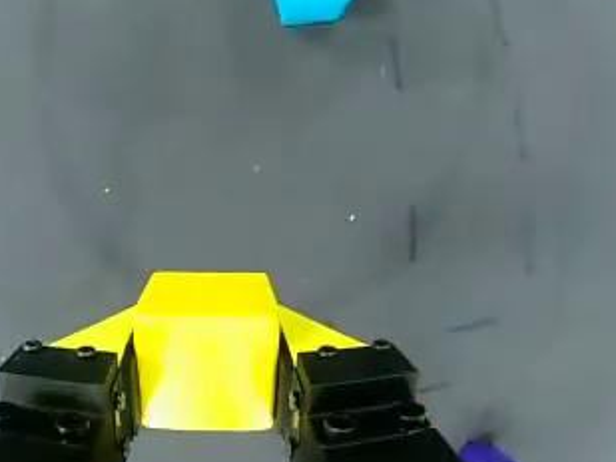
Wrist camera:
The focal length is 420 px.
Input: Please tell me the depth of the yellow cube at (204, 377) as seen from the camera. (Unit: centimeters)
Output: 8.6 centimeters
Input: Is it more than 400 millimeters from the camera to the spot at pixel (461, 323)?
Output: no
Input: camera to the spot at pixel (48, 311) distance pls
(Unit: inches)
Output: 7.0 inches
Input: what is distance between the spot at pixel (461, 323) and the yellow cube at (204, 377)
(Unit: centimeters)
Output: 17.6 centimeters
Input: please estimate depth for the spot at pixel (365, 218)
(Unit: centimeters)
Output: 20.7 centimeters
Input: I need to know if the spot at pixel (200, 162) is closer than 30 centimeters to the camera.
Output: yes
